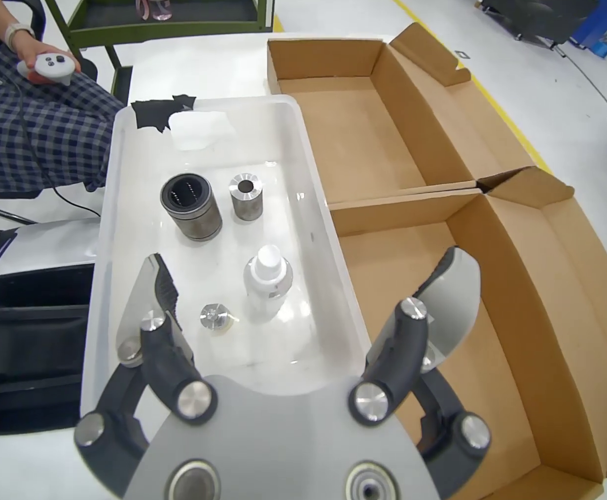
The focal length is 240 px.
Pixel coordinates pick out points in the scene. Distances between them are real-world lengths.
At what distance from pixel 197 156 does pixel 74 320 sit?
0.514 m

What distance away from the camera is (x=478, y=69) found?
72.57 inches

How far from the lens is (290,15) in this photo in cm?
171.4

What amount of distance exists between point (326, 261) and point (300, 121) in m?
0.157

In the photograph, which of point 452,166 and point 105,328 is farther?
point 452,166

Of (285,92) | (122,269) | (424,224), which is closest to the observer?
(122,269)

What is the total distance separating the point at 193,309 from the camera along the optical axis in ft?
0.851

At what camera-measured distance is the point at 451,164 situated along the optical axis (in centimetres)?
31.7

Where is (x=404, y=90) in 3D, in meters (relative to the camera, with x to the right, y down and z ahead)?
(0.165, -0.263, 0.375)

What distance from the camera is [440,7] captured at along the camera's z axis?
2338 mm

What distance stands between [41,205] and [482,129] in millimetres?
1134

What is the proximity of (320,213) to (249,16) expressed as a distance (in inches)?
41.00

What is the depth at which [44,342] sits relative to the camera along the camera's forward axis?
461 mm

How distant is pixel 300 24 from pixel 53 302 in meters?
2.265

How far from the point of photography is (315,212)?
23.0 cm

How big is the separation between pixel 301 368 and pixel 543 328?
0.259 meters

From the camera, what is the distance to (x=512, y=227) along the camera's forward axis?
28.1cm

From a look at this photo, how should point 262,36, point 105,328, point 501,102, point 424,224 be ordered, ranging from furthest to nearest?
point 501,102 > point 262,36 > point 424,224 > point 105,328

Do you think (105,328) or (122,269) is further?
(122,269)

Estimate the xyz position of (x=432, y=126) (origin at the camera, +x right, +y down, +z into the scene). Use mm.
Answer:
(188, -180, 337)

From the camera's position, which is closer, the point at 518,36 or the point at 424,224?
the point at 424,224

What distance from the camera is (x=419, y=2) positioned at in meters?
2.279

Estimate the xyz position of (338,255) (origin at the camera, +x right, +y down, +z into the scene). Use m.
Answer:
(0.027, 0.006, 0.199)
